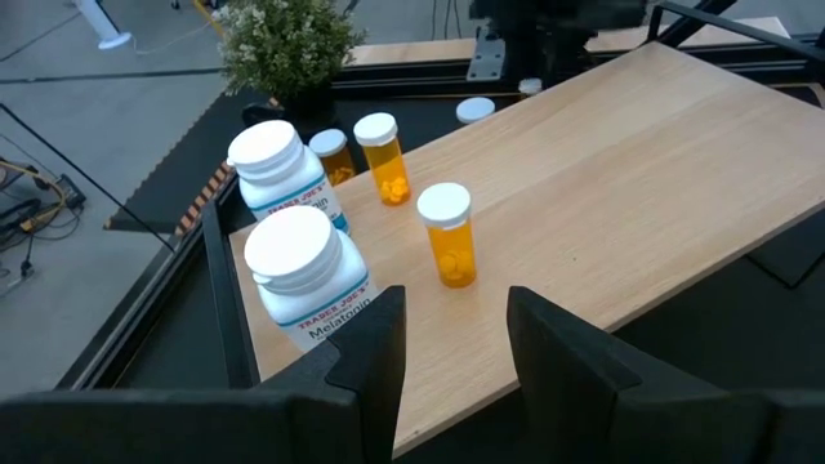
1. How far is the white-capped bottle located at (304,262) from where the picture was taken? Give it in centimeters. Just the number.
16.7
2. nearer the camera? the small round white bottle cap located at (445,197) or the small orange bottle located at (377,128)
small round white bottle cap
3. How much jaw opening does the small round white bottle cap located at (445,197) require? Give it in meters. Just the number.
0.026
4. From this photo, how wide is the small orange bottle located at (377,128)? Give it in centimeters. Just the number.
2.3
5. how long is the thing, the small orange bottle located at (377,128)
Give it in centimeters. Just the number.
6.5
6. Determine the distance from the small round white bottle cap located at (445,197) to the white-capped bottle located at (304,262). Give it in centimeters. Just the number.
7.7
